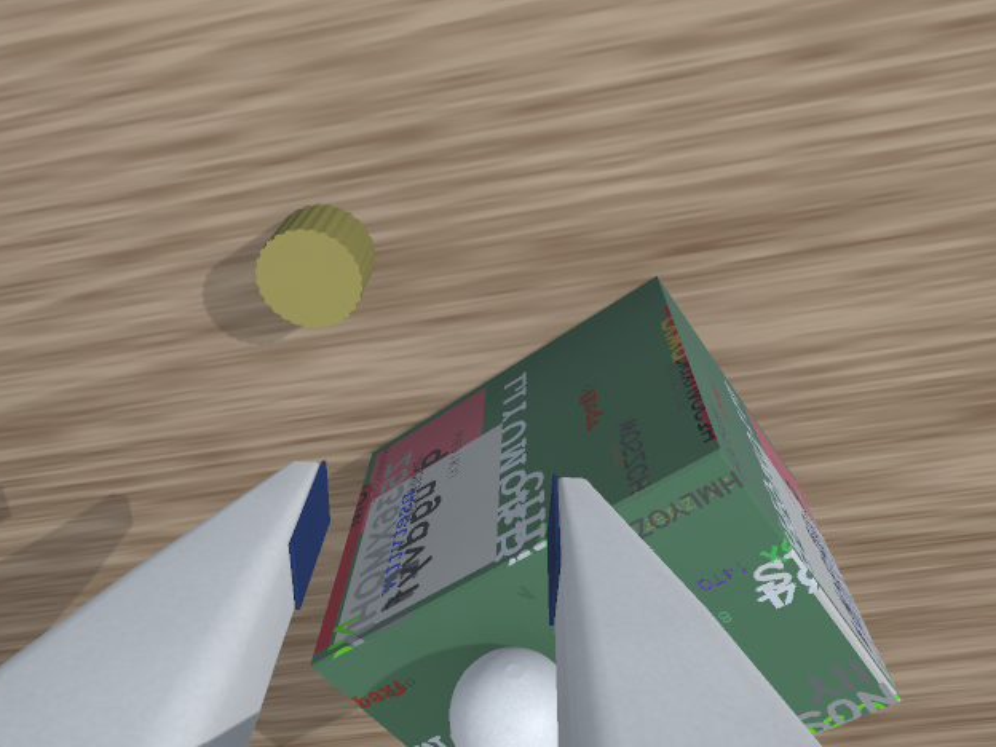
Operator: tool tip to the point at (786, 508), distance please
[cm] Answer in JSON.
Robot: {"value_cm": 11.8}
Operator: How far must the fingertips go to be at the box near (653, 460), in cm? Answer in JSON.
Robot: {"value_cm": 6.3}
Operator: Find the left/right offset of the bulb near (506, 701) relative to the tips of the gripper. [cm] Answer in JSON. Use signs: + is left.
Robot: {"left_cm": -1.1}
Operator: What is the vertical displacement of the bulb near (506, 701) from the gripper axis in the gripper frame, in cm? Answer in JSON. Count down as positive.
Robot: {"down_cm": 6.5}
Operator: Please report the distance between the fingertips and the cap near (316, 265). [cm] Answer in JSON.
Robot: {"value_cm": 11.5}
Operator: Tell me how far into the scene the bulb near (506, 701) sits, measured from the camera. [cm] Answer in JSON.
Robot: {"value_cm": 17.4}
